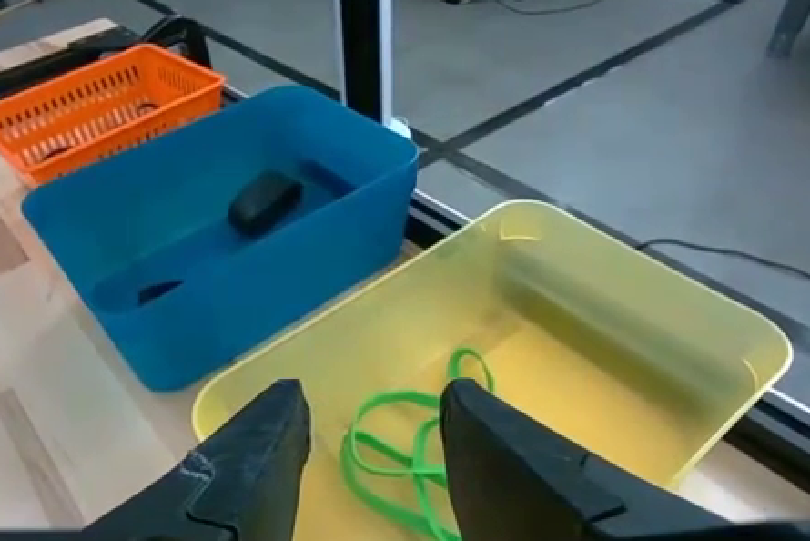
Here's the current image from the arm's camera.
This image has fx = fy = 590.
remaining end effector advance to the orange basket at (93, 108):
15.4 in
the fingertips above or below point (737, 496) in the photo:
above
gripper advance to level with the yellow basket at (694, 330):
4.7 in
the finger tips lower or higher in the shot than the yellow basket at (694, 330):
lower
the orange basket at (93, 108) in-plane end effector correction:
7.6 in left, 1.5 in up
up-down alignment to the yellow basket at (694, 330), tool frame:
1.4 in down
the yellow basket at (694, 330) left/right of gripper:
right
